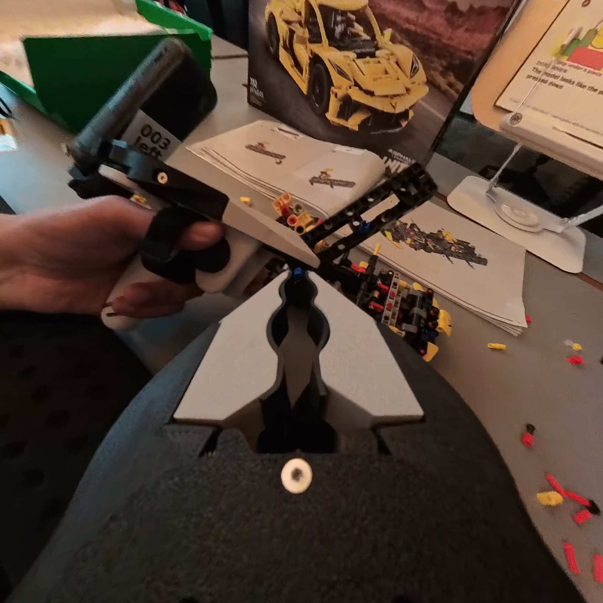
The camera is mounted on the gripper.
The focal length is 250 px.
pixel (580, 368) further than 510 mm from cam no
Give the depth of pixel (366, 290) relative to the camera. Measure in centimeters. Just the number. 25.7
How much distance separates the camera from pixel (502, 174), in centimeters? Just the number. 182.7
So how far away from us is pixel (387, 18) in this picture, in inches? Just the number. 13.3
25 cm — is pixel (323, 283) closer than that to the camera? yes
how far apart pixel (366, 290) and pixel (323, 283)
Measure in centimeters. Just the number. 14.8
